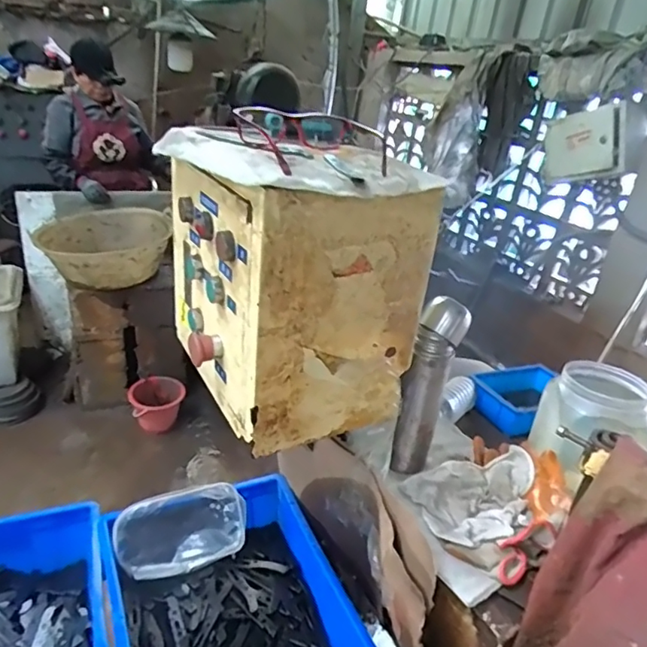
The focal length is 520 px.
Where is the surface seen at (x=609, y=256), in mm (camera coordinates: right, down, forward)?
(1365, -318, 2496)

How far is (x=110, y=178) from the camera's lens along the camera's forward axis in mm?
2429

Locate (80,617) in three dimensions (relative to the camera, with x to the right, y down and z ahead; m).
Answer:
(-0.339, 0.409, 0.729)

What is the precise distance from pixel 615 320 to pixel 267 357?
2417mm

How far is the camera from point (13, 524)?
2.553 ft

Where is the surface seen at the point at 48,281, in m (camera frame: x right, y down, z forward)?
(-1.192, -0.181, 2.268)

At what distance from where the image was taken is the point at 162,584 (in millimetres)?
768

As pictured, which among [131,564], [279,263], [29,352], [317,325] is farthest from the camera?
[29,352]

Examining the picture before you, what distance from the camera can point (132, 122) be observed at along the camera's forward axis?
2.48 meters

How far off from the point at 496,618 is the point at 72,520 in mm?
638

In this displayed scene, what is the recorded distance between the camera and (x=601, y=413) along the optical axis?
0.75 metres

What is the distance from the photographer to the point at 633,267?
93.20 inches

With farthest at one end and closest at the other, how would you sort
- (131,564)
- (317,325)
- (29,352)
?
1. (29,352)
2. (131,564)
3. (317,325)

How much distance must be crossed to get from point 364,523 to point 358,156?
481mm

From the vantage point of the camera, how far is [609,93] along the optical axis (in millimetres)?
2255

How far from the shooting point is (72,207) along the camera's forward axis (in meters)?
2.19

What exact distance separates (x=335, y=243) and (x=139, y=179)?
2.32 metres

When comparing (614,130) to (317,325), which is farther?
(614,130)

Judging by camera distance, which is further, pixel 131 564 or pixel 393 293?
pixel 131 564

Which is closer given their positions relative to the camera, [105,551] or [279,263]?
[279,263]

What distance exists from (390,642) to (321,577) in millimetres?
134

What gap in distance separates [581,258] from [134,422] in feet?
7.37

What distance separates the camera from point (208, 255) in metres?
0.59
